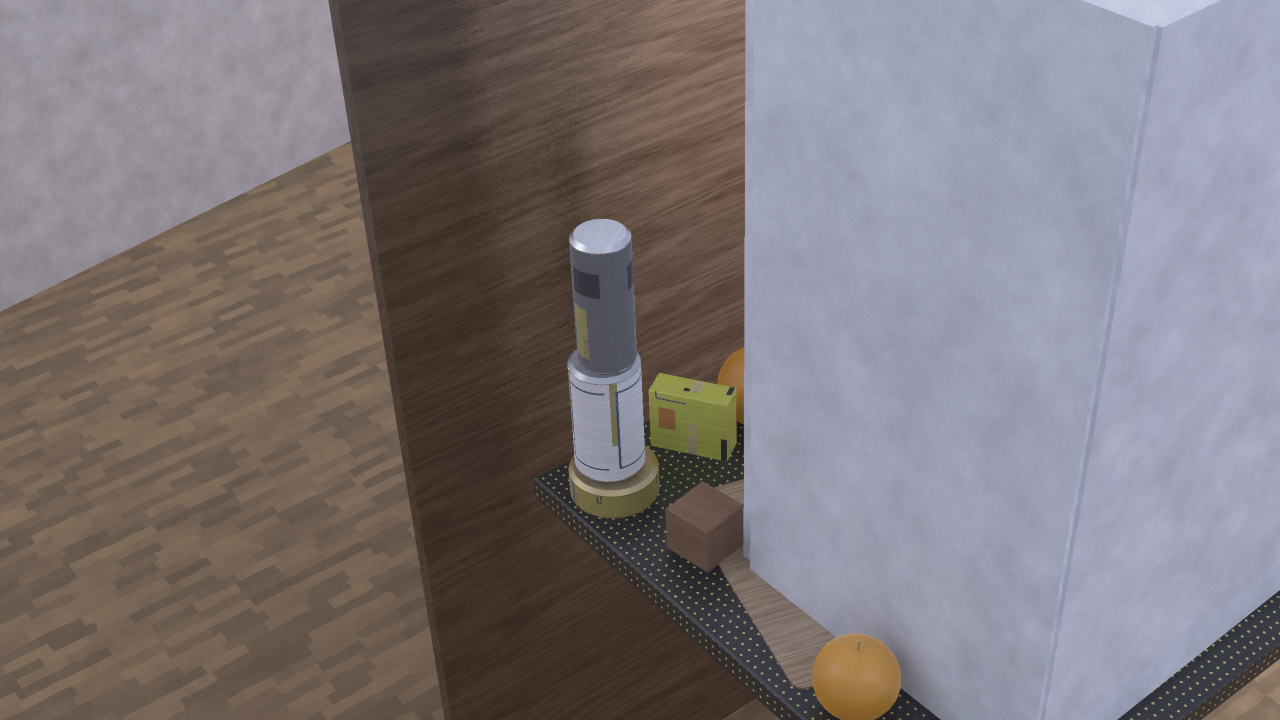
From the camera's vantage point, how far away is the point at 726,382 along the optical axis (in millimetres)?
1573

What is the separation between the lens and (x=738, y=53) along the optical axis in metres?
1.813

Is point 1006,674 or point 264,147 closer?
point 1006,674

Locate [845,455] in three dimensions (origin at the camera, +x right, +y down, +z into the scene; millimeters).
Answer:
(160, 74, 1251)

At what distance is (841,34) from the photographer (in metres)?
1.059

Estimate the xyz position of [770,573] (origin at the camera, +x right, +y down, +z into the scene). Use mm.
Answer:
(115, 188, 1416)

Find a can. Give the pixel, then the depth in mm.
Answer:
(603, 296), 1368 mm

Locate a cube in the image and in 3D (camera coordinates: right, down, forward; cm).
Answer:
[705, 526], at (5.8, 14.7, 141.5)

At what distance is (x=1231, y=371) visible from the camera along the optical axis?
3.682 feet

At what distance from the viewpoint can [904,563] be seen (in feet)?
4.091

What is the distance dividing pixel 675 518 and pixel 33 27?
232.9 centimetres

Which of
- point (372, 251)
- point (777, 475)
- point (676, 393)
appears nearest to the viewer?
point (777, 475)

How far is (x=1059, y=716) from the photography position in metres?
1.208

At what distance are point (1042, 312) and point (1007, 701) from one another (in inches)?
13.77

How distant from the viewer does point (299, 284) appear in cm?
346.4

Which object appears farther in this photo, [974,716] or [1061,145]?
[974,716]

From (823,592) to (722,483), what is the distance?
0.692ft

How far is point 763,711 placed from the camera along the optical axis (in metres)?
2.465

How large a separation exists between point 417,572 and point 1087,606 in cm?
174.6
